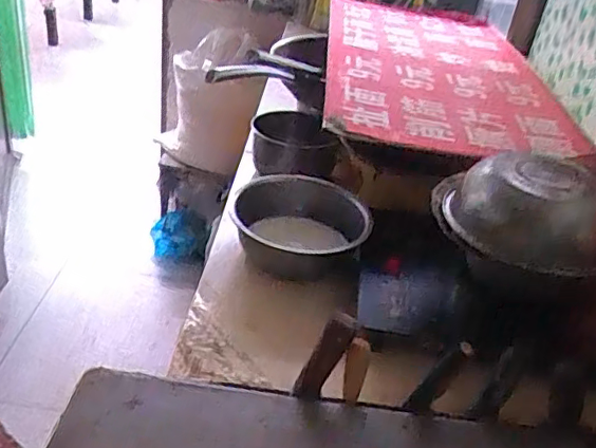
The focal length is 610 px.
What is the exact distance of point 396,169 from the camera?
3.302 feet

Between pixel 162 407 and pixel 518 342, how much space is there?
1.374ft

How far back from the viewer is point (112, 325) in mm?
2167

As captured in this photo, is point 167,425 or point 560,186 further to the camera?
point 560,186

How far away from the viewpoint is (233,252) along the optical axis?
2.908ft

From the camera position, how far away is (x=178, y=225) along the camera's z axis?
90.68 inches

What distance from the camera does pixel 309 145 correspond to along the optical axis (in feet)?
3.373

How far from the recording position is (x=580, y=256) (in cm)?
70.2

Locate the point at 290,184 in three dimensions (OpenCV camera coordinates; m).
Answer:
(-0.013, -0.065, 1.009)

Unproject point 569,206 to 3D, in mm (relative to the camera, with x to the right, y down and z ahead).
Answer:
(331, -21, 751)

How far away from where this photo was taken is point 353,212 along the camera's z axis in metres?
0.973

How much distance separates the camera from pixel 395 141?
1002mm

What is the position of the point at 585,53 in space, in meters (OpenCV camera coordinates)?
(0.671, -0.398, 1.434)

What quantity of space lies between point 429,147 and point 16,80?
2253 millimetres

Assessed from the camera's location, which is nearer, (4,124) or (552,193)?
(552,193)

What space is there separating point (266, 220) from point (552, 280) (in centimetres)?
45.1

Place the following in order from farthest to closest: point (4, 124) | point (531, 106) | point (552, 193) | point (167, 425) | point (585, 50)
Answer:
point (4, 124) > point (585, 50) > point (531, 106) > point (552, 193) > point (167, 425)

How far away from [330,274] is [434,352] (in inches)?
9.98

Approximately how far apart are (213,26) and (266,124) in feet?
2.904

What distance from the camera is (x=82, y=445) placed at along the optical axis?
1.964ft

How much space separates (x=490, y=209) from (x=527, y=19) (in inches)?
61.69

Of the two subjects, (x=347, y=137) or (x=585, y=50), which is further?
(x=585, y=50)

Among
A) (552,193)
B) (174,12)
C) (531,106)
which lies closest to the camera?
(552,193)
